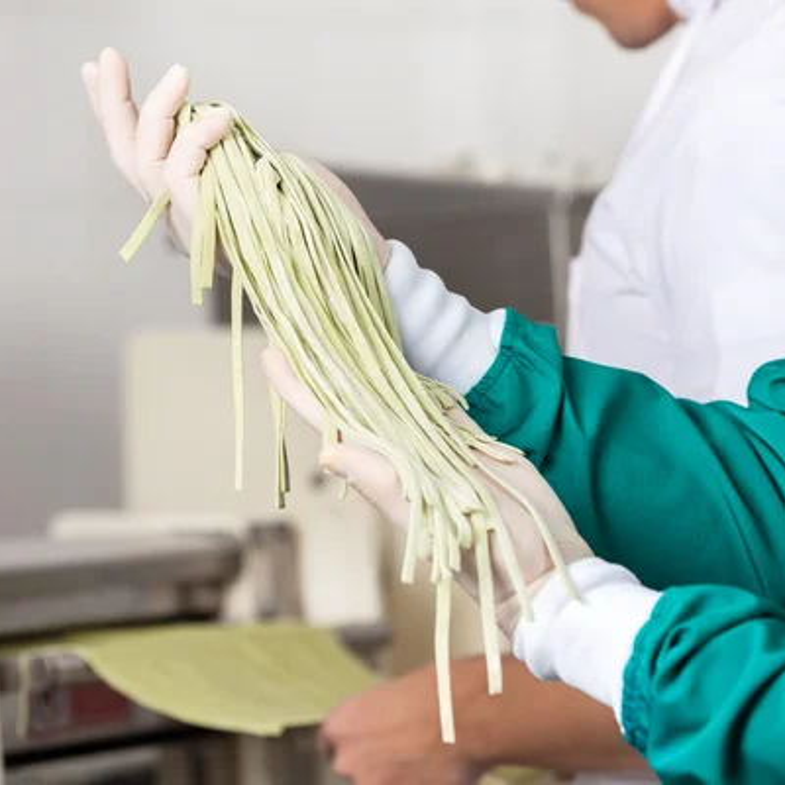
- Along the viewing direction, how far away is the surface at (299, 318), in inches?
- 53.8 in
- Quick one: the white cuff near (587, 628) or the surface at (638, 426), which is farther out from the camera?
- the surface at (638, 426)
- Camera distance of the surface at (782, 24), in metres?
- 1.836 m
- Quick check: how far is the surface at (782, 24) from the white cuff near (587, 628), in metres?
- 0.708 m
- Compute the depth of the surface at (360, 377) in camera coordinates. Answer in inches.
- 53.9 in
